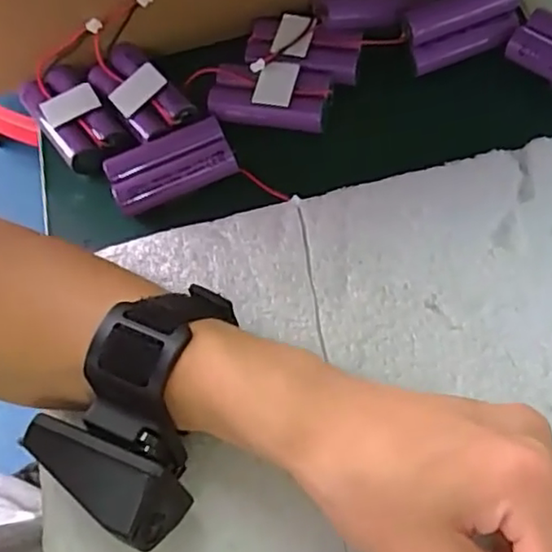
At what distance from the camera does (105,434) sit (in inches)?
9.65

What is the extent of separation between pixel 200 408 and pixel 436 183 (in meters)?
0.175

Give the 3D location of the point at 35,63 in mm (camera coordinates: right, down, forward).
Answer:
(-137, -121, 389)

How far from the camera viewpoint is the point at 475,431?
0.637 ft

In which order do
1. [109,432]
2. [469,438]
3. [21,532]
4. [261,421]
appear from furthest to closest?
[21,532], [109,432], [261,421], [469,438]

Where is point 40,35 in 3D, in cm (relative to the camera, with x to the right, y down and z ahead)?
(-12.8, -13.1, 37.2)

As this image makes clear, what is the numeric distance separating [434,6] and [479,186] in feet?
0.357

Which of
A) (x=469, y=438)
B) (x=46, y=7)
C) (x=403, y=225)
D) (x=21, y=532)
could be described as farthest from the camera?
(x=21, y=532)

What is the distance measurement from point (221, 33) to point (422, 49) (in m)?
0.122

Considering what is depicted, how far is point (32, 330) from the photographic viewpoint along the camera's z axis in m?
0.265

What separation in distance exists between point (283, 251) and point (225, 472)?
0.110 metres

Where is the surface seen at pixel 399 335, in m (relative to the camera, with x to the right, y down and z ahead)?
(0.058, 0.028, 0.286)

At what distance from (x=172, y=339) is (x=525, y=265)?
6.69 inches

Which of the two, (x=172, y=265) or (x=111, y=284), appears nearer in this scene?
(x=111, y=284)

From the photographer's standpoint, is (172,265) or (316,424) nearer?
(316,424)

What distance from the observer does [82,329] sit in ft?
0.861

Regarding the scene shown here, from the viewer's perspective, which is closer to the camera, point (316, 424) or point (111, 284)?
point (316, 424)

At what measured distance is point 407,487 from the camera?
191 millimetres

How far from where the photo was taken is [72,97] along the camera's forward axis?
1.235 ft

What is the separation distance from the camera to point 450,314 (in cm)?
28.7

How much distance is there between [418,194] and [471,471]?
17.2cm

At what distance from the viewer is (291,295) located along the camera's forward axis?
0.302 metres

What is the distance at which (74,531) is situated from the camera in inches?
10.54
